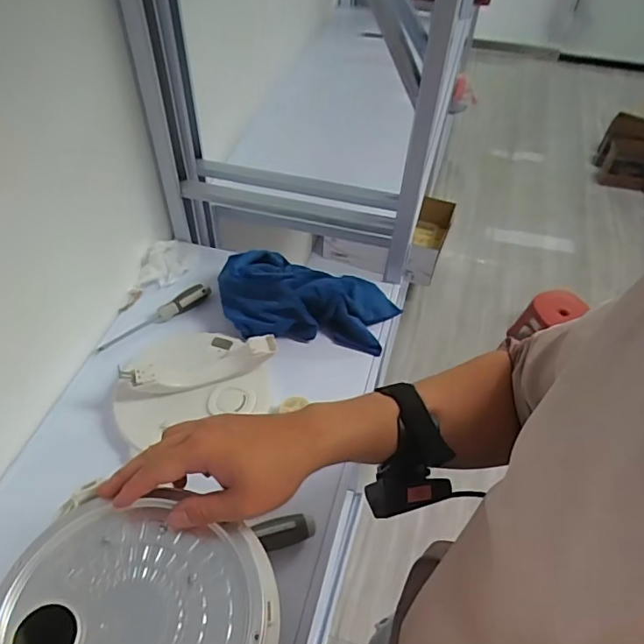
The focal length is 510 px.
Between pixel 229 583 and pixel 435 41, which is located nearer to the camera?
pixel 229 583

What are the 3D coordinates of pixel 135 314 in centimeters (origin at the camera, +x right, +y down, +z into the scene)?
(-29.2, -0.9, 79.6)

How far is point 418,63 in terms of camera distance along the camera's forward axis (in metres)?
0.679

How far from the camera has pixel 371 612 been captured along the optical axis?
4.383ft

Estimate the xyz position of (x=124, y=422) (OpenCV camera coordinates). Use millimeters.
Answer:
(-251, 129, 638)

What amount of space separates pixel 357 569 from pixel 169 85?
1199 mm

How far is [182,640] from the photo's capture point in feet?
1.091

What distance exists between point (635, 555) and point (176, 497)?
312 millimetres

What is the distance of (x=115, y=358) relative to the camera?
72.8 cm

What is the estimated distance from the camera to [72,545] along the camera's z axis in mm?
367

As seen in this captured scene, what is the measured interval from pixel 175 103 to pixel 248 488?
663mm

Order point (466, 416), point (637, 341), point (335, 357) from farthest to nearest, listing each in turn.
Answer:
point (335, 357)
point (466, 416)
point (637, 341)

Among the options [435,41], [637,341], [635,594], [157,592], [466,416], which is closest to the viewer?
[635,594]

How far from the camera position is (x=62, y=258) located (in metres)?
0.825

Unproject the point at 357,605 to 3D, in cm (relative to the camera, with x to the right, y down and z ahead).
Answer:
(9.6, 76.6, 133.4)

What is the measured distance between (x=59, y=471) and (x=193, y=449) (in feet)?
1.216

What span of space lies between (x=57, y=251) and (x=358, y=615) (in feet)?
3.820

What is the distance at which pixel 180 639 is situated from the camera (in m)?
0.333

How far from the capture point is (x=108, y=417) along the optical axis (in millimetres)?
667

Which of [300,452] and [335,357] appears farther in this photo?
[335,357]

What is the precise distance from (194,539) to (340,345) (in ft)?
1.422

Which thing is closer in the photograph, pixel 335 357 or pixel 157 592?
pixel 157 592

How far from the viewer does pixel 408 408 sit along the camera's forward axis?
1.400 feet
